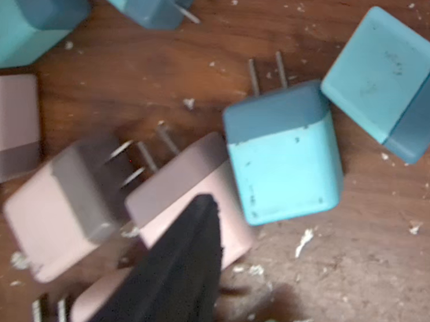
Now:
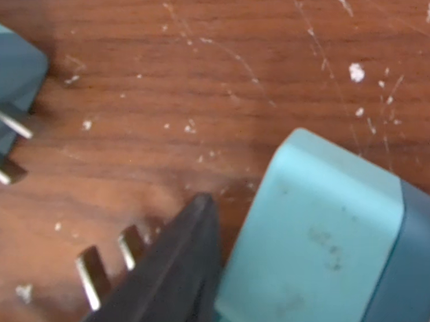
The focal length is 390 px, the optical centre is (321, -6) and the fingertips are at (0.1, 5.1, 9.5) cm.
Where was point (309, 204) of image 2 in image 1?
[388, 37]
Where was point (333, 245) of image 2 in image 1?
[398, 62]
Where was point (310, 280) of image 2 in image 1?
[382, 78]
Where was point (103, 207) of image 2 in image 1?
[242, 53]
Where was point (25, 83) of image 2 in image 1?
out of view
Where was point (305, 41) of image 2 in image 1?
out of view
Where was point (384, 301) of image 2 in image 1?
[423, 97]
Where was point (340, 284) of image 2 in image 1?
[399, 82]
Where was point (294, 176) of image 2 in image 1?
[379, 21]
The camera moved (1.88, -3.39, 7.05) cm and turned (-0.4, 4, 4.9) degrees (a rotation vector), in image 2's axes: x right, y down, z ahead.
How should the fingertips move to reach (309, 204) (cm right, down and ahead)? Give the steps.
Same point in image 1: (388, 37)
Lens distortion: small
Without the rotation = (388, 37) rotated by (0.4, -4, -4.9) degrees = (364, 29)
Shift in y = 29 − 204 = -175 px
Pixels from centre = 29 − (-6) = 35 px
Depth = (focal length × move down − pixels from centre × move ahead) ÷ shift = (390 × (-3.39) − 35 × 7.05) ÷ (-175) = (-1322.1 − 246.75) ÷ (-175) = -1568.85 ÷ (-175) = 9.0 cm
Right of the camera ≈ -0.3 cm
Down from the camera ≈ 4.5 cm
From the fingertips = (right, down, depth) − fingertips = (-0.3, 4.5, 9.0) − (0.1, 5.1, 9.5) = (-0.4, -0.6, -0.5) cm
Between the fingers? yes
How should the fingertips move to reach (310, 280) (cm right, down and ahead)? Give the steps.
Same point in image 1: (382, 78)
Lens distortion: small
Without the rotation = (382, 78) rotated by (0.4, -4, -4.9) degrees = (361, 70)
Shift in y = 70 − 280 = -210 px
Pixels from centre = 70 − (-6) = 76 px
Depth = (focal length × move down − pixels from centre × move ahead) ÷ shift = (390 × (-3.39) − 76 × 7.05) ÷ (-210) = (-1322.1 − 535.8) ÷ (-210) = -1857.9 ÷ (-210) = 8.8 cm
Right of the camera ≈ -0.3 cm
Down from the camera ≈ 6.1 cm
From the fingertips = (right, down, depth) − fingertips = (-0.3, 6.1, 8.8) − (0.1, 5.1, 9.5) = (-0.4, 1.0, -0.7) cm
Between the fingers? yes
